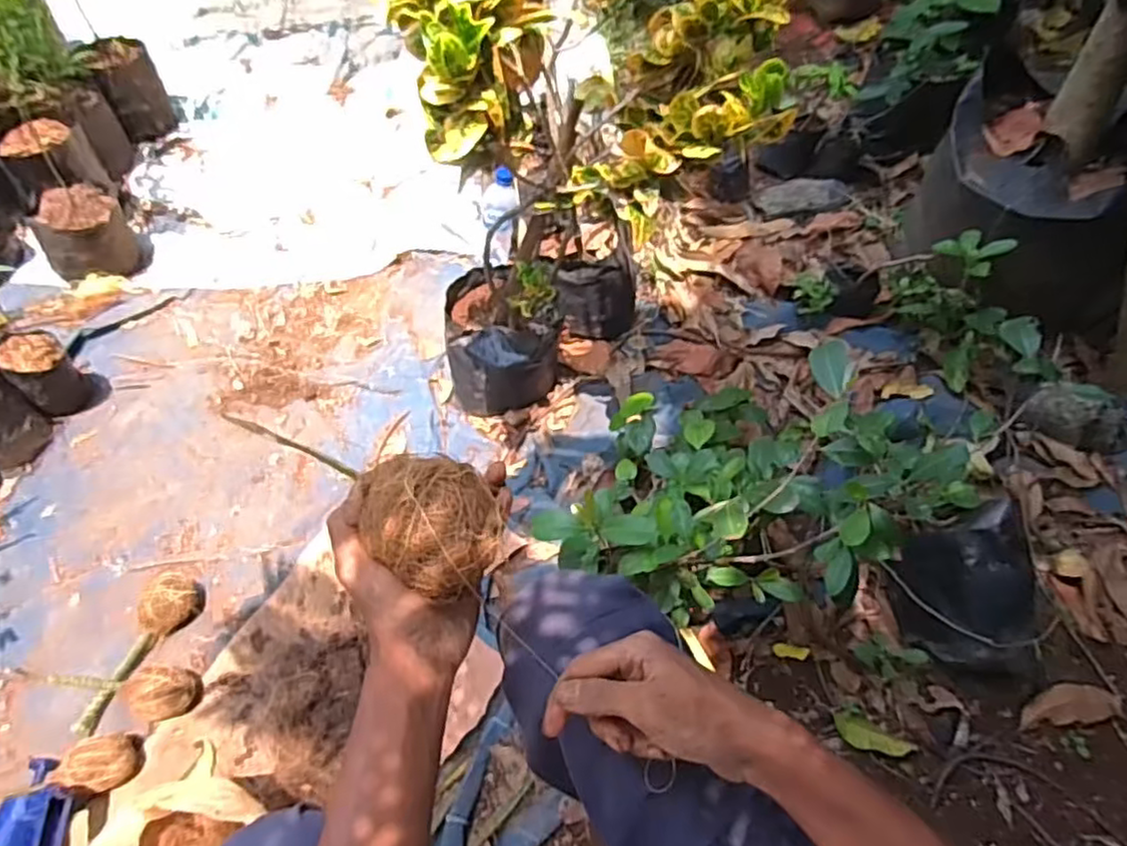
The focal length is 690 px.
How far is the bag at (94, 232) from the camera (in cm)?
137.7
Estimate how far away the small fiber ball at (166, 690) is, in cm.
96.0
